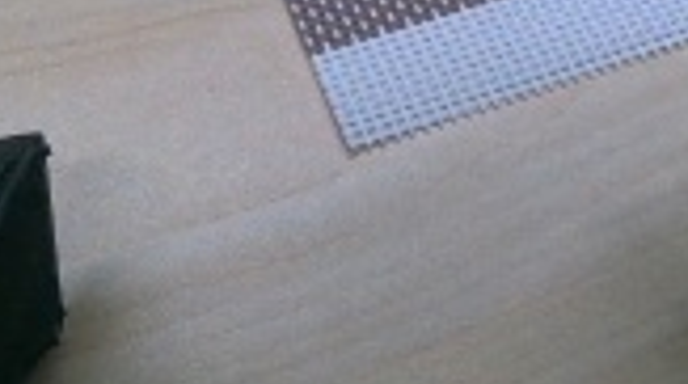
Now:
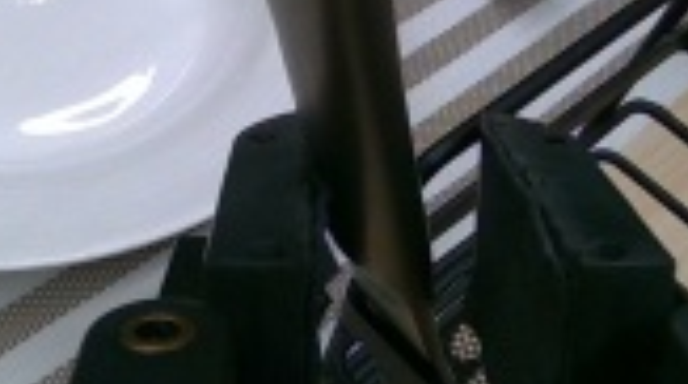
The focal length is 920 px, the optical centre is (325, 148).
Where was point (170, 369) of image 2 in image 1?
on the gripper
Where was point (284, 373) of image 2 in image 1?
on the gripper
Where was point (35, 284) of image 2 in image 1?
out of view
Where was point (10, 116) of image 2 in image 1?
out of view
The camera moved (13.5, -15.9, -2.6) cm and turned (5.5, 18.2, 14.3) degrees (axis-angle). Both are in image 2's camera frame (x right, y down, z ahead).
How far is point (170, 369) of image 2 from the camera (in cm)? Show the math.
Same point in image 1: it moves with the camera, so can't triangulate
Depth ~ 6.7 cm
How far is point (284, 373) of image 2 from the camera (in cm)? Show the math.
Same point in image 1: it moves with the camera, so can't triangulate
Depth ~ 7.7 cm
